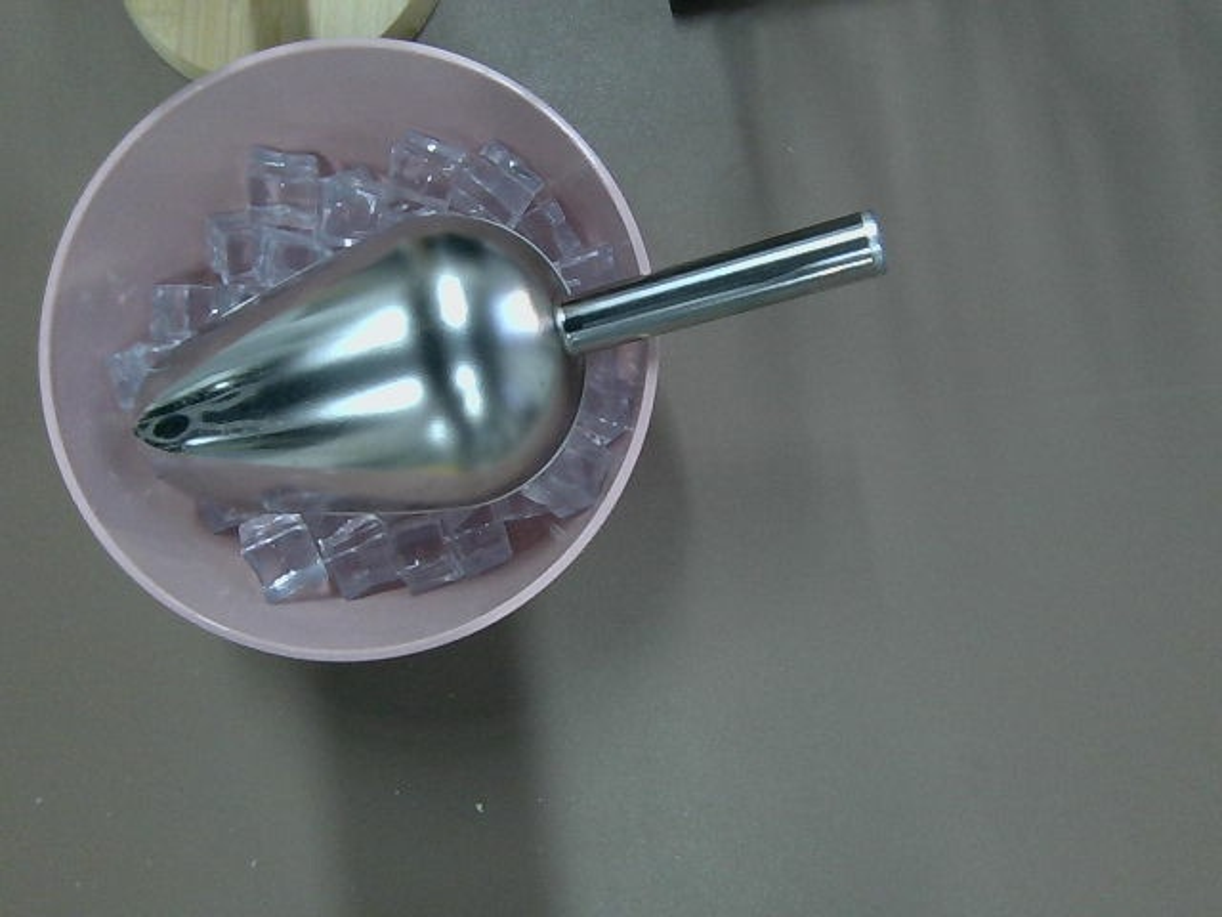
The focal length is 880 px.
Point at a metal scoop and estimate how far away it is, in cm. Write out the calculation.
Position in the image: (384, 373)
Endpoints: (449, 216), (562, 444)
Span in the image = √((562 − 449)² + (444 − 216)²) = 254 px
Physical span ≈ 7.8 cm
Distance from the camera = focal length × physical span ÷ span in the image = 880 × 7.8 ÷ 254 = 27.0 cm
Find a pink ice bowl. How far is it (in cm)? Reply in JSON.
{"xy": [115, 497], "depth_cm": 29.3}
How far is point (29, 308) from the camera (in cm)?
38.7
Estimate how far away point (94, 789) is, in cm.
37.5
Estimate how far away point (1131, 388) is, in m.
0.363
